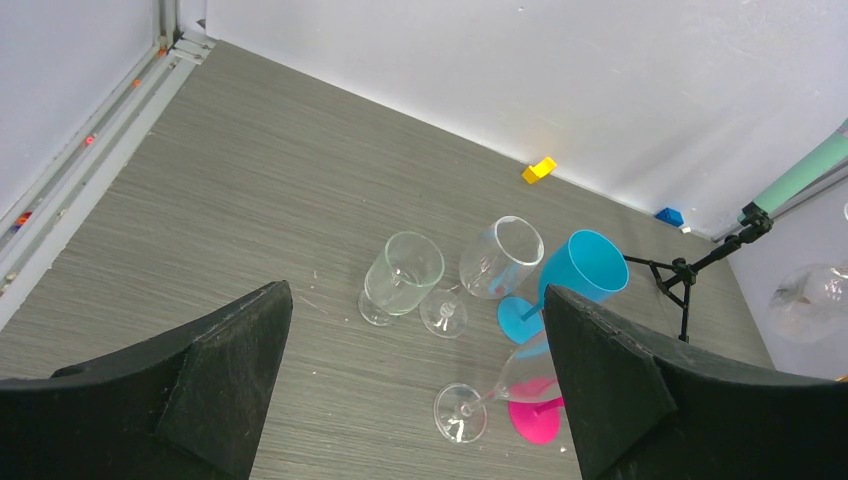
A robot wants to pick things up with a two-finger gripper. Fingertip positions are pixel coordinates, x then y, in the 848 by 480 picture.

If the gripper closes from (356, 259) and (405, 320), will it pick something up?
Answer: No

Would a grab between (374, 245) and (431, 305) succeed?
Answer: Yes

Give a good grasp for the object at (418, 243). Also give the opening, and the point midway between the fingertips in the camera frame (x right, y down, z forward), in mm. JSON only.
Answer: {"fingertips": [[372, 248], [437, 296]], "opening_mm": 87, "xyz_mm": [-20, 33, 468]}

